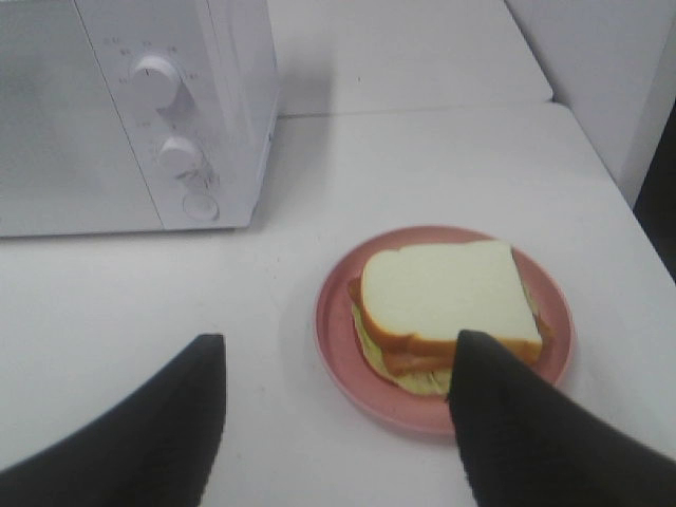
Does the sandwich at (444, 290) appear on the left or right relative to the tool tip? right
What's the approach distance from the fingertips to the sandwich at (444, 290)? roughly 0.277 m
